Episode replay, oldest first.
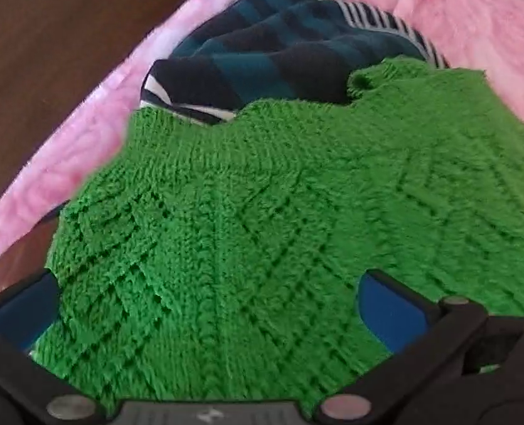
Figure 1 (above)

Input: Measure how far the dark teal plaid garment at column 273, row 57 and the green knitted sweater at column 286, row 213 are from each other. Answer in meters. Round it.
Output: roughly 0.13 meters
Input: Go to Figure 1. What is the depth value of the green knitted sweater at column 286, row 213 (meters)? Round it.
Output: roughly 0.19 meters
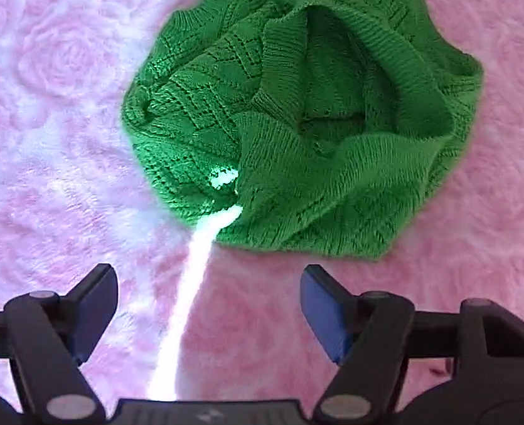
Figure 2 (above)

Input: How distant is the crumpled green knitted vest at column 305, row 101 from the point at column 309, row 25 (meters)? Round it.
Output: roughly 0.09 meters
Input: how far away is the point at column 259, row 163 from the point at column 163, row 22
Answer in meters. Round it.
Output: roughly 0.21 meters
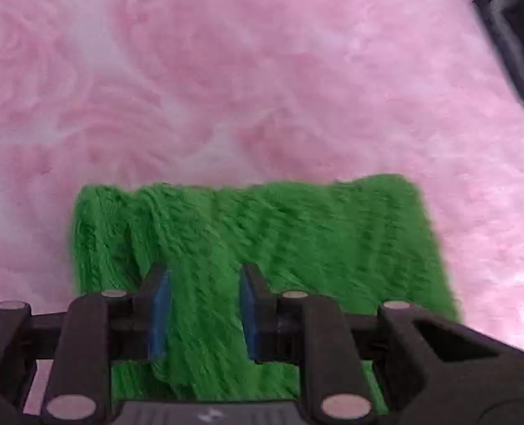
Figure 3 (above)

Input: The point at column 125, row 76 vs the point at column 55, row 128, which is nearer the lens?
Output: the point at column 55, row 128
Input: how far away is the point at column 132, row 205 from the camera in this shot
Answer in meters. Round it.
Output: roughly 0.20 meters
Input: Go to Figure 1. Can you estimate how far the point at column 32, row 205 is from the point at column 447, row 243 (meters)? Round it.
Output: roughly 0.24 meters
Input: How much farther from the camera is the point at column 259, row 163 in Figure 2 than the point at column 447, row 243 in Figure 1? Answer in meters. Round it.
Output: 0.23 meters
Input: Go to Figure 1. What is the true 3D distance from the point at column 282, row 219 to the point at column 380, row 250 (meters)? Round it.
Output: roughly 0.04 meters
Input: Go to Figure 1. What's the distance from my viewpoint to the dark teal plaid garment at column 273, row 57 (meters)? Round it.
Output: roughly 0.28 meters
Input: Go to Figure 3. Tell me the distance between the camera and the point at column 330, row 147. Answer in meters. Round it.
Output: roughly 0.37 meters
